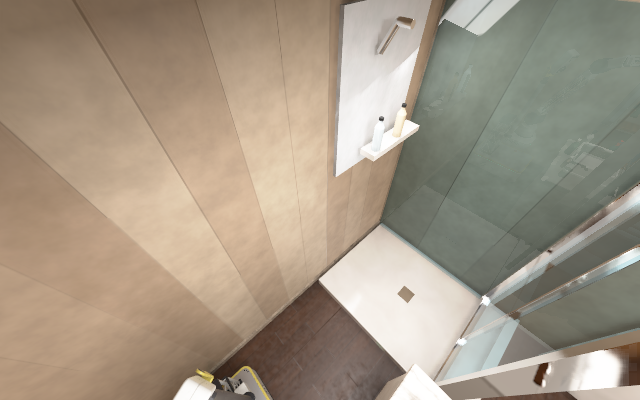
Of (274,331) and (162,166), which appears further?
(274,331)

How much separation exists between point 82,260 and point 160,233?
9.03 inches

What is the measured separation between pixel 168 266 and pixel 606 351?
4.937 ft

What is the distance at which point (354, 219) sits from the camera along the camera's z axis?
2347mm

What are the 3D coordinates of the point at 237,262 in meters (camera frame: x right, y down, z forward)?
(-0.483, 0.366, 1.408)

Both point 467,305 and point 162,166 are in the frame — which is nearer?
point 162,166

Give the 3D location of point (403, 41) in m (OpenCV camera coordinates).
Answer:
(0.448, -0.851, 1.291)

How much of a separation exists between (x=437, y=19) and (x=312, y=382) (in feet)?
8.95

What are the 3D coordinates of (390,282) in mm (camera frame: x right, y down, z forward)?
(705, 825, 2407)

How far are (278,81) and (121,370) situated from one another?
5.294ft

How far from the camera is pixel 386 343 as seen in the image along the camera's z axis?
2056 millimetres

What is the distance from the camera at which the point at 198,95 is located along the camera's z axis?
765mm

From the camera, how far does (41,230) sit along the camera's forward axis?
2.224ft

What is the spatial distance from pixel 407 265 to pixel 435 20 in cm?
208.1

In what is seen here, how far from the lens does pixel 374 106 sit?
4.744 feet

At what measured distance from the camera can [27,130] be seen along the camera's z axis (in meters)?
0.56

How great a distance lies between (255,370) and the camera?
1.94 metres

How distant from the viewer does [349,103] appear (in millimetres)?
1267

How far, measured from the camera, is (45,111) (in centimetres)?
55.8

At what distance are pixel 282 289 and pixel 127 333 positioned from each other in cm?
113.0

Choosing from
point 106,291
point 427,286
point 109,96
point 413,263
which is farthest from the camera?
point 413,263

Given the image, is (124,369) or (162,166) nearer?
(162,166)

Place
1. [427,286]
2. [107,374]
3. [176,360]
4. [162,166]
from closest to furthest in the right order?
1. [162,166]
2. [107,374]
3. [176,360]
4. [427,286]
